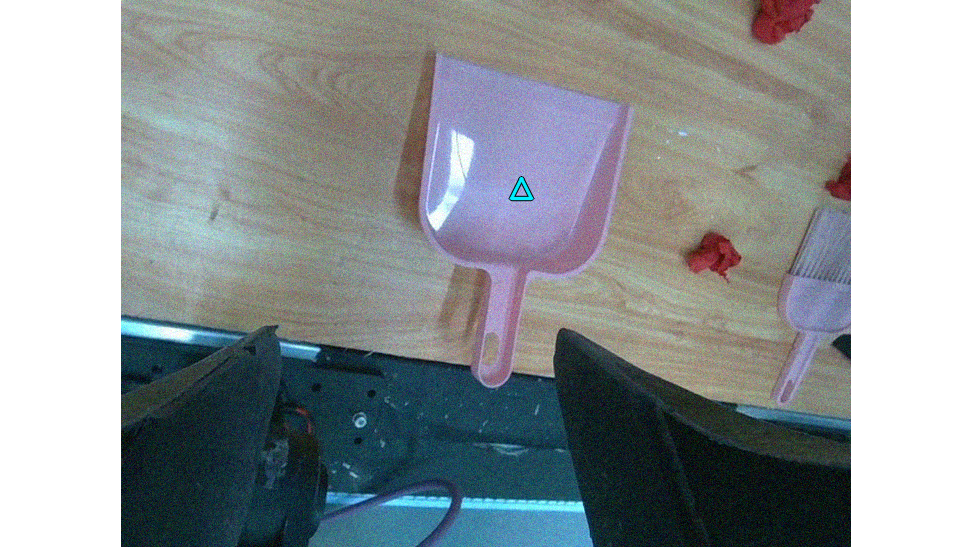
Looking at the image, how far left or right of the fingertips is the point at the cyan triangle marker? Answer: 2.8in right
